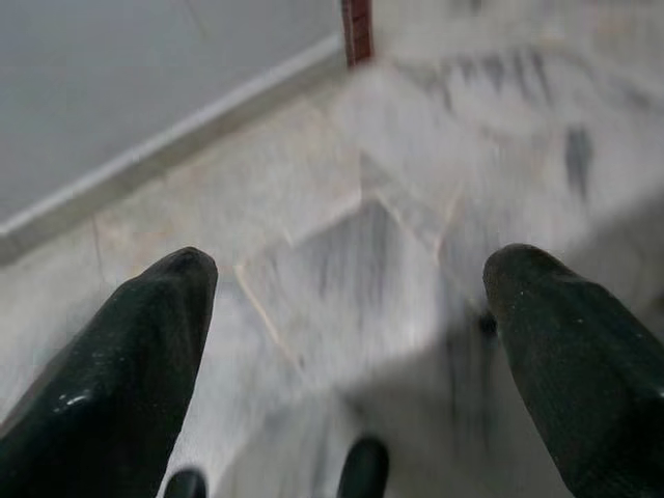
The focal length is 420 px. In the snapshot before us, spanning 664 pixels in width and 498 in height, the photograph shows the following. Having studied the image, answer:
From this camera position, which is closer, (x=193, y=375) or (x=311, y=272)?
(x=193, y=375)

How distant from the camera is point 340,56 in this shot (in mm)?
928

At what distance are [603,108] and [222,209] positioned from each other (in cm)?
80.8

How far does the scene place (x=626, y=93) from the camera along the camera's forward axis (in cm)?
85.0

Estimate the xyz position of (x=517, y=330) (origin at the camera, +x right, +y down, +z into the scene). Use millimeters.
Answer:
(38, 17, 86)

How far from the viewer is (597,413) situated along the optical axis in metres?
0.063

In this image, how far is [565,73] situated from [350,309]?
0.682 metres

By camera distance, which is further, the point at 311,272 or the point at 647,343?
the point at 311,272

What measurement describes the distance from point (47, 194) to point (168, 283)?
0.941 m

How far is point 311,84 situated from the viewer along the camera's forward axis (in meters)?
0.948

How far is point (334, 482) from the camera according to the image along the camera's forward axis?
651 mm

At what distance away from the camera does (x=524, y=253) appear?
0.092m

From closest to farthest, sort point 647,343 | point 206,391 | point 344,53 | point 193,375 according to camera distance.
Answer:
1. point 647,343
2. point 193,375
3. point 206,391
4. point 344,53

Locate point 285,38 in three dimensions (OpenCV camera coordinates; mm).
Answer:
(-92, -417, 841)

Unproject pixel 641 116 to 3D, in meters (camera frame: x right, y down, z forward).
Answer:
(0.620, -0.258, 0.831)

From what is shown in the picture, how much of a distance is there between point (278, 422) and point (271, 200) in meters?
0.425

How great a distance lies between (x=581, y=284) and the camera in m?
0.074

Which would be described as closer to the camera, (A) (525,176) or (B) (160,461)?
(B) (160,461)

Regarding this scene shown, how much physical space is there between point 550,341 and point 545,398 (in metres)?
0.011

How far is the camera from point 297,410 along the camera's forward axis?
70.0cm

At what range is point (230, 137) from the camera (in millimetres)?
942

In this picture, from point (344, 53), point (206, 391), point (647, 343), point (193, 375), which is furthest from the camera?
point (344, 53)

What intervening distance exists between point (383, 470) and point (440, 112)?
2.278 feet
